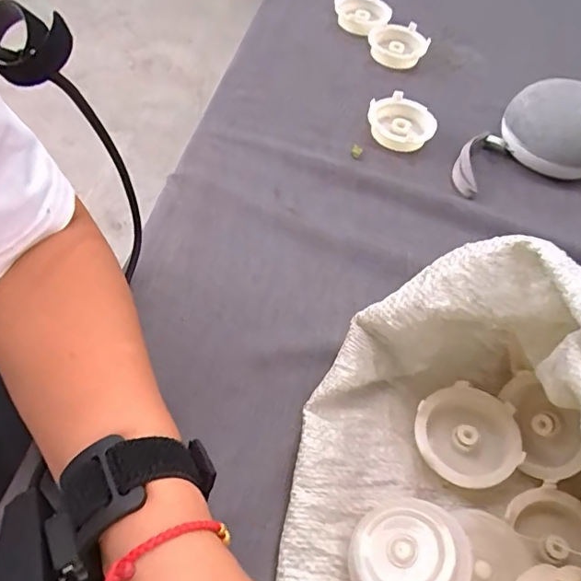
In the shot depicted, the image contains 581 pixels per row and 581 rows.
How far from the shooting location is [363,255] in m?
0.377

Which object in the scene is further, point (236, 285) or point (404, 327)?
point (236, 285)

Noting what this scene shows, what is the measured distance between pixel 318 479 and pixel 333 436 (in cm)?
2.4

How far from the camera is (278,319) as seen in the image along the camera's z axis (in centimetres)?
34.1

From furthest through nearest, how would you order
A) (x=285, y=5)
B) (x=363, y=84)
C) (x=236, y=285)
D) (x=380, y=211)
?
(x=285, y=5) → (x=363, y=84) → (x=380, y=211) → (x=236, y=285)

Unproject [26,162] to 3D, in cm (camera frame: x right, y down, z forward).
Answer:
(-12.7, -6.1, 25.7)

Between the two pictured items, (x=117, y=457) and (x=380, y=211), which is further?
(x=380, y=211)

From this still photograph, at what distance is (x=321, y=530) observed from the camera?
0.257 m

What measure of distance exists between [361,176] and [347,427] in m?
0.225

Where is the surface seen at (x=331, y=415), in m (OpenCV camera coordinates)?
(0.023, 0.070, 0.287)

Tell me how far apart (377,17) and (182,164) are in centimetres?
30.2

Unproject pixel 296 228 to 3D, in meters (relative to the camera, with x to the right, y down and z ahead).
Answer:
(0.005, -0.045, 0.385)

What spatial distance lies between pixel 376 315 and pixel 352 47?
15.15 inches

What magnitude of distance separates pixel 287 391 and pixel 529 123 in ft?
1.004

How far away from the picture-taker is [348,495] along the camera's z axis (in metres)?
0.270

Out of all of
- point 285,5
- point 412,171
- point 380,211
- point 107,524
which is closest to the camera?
point 107,524

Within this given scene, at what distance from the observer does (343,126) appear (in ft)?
1.539

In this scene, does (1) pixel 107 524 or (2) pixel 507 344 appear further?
(2) pixel 507 344

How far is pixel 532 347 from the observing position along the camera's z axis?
0.838 ft

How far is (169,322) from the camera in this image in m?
0.336

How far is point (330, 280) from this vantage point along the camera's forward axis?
14.32 inches

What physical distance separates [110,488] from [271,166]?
0.298 meters

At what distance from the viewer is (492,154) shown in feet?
1.537
